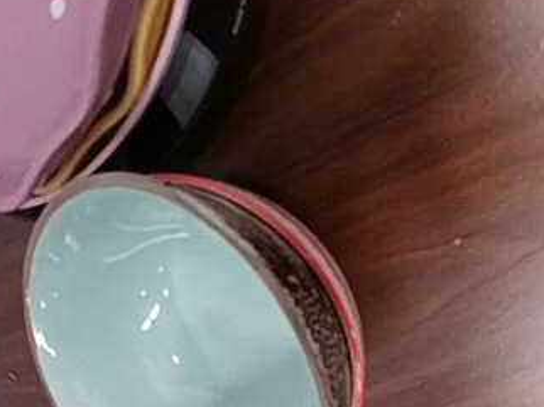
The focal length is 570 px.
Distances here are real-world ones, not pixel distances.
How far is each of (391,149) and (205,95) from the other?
0.216ft

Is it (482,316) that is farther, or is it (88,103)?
(482,316)

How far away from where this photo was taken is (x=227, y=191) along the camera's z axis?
0.16 m

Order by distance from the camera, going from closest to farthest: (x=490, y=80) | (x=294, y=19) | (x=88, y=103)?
(x=88, y=103) < (x=490, y=80) < (x=294, y=19)

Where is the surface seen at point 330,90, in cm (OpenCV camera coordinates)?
(2.1, -4.0, 19.7)

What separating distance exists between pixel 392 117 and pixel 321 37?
37 mm

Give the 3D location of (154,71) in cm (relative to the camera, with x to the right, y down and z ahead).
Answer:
(-3.8, -4.3, 17.8)

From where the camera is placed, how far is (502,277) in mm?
186

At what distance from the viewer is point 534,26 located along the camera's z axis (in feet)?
0.54

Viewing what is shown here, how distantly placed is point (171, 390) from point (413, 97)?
132mm

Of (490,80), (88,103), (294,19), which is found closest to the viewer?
(88,103)

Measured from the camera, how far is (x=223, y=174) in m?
0.22

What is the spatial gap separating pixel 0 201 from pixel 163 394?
0.09 m

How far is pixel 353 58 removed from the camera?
0.19m

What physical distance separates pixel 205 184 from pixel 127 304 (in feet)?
0.19

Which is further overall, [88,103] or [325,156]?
[325,156]

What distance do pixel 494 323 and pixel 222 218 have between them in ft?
0.38

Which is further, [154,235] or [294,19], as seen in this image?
[294,19]

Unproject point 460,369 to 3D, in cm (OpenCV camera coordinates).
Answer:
(7.0, 6.2, 19.8)

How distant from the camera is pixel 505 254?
0.18m

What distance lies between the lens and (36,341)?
0.18 m

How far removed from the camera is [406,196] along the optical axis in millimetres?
194

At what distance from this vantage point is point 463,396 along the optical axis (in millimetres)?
200
